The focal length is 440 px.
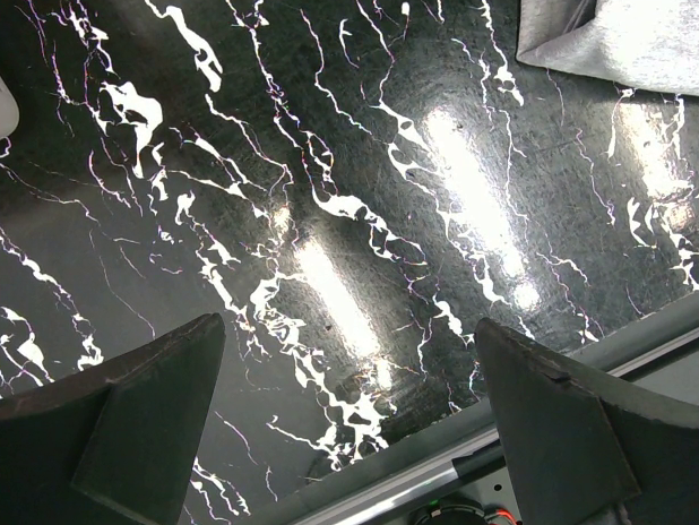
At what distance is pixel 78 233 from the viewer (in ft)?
0.959

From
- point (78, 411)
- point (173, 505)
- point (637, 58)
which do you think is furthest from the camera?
point (637, 58)

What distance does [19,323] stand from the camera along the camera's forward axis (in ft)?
1.007

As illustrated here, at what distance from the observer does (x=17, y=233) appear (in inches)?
11.49

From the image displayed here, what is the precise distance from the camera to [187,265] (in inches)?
11.72

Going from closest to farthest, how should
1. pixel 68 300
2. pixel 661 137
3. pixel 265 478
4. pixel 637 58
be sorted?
pixel 637 58 < pixel 661 137 < pixel 68 300 < pixel 265 478

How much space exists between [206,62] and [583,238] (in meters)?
0.266

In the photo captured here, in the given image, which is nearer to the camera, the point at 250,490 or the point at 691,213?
the point at 691,213

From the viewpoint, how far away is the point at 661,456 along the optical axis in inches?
2.38

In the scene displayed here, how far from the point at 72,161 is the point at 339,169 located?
17.0 cm

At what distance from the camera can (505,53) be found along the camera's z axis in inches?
10.47

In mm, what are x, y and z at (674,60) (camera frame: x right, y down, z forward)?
(191, -119, 255)

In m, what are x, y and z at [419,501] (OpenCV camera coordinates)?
(0.054, 0.187, 0.338)

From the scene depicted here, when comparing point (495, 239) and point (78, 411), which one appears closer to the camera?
point (78, 411)

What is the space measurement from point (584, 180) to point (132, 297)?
31.2 cm

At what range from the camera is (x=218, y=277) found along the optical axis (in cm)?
30.0

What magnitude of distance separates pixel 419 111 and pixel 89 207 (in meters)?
0.221

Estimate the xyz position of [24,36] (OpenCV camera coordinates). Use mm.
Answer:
(-192, -134, 264)

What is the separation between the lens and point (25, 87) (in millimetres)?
270

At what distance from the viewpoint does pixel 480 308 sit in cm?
30.6

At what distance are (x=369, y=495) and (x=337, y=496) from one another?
0.026m

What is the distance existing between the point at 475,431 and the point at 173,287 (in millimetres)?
250

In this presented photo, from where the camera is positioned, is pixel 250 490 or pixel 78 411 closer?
pixel 78 411
